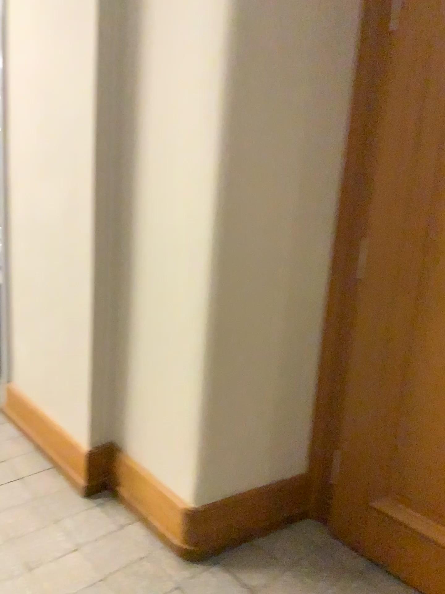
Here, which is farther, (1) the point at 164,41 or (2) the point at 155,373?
(2) the point at 155,373

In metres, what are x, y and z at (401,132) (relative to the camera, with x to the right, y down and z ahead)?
(0.64, -0.57, 1.76)

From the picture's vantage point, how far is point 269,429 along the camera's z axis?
2.14m

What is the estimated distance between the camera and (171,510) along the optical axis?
1.98 meters

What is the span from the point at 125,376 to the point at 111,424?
1.02ft

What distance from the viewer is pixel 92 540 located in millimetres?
2025

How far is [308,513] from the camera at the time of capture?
2244 millimetres

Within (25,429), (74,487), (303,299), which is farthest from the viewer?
(25,429)

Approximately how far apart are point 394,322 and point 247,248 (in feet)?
2.01

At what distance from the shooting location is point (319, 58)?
6.16 feet

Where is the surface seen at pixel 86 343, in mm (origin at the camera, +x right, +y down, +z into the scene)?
(-611, 238, 2213)

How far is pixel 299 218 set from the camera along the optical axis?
1.99m

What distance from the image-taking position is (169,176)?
1855 millimetres

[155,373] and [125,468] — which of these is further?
[125,468]

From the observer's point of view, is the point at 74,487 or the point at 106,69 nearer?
the point at 106,69

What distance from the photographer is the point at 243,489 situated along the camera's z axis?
2.12m

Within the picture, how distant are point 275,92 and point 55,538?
1.97 meters

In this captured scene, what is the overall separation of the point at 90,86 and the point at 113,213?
527 mm

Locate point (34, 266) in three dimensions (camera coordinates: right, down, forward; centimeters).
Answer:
(-96, -12, 253)

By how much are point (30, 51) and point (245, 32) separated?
1.24 m

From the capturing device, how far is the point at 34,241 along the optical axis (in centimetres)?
250

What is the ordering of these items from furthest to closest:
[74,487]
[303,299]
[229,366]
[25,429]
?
[25,429] → [74,487] → [303,299] → [229,366]

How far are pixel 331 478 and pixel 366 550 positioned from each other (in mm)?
301
